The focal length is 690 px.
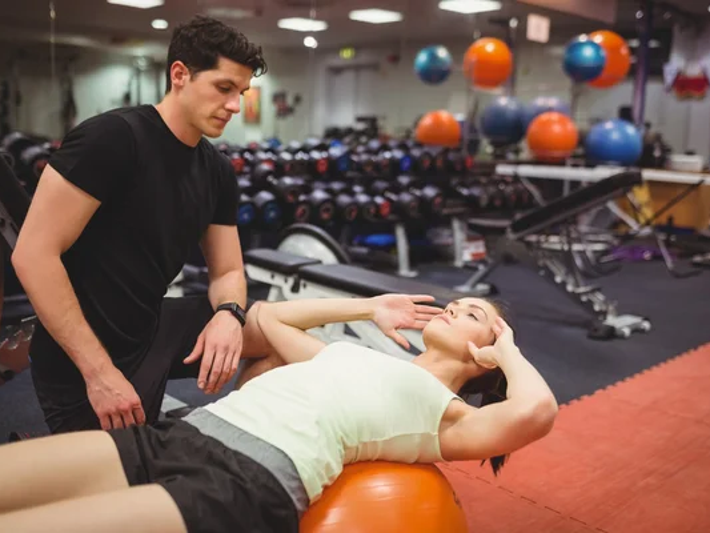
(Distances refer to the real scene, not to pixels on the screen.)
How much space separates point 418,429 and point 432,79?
5.75m

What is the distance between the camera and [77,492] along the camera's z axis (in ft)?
3.72

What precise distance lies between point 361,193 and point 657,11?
6547mm

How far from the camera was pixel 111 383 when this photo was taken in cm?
140

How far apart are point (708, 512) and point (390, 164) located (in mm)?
4021

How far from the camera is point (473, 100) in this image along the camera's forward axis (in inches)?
416

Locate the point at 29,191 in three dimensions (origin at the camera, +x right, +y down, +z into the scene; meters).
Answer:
(-1.82, -0.42, 3.91)

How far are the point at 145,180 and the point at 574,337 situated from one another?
9.68 ft

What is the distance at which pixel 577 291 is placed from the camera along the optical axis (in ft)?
12.9

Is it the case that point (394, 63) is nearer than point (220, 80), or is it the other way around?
point (220, 80)

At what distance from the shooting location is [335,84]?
8.61 metres

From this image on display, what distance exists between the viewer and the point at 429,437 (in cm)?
130

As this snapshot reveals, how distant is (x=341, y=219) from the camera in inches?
200

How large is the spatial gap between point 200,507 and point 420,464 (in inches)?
17.0

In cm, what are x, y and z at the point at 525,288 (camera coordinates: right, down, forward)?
(126, 16, 512)

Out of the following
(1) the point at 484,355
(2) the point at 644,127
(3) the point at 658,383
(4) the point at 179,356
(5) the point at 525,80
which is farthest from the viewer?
(5) the point at 525,80

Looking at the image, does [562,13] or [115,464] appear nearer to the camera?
[115,464]

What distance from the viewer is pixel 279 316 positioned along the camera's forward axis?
1673 millimetres

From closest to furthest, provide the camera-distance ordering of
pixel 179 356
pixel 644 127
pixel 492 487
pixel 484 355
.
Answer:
pixel 484 355, pixel 179 356, pixel 492 487, pixel 644 127

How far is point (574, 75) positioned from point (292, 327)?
205 inches

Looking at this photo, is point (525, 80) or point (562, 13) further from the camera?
point (525, 80)

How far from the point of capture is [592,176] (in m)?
6.30

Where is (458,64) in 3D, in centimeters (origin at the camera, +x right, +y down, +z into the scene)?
(162, -314, 1079)
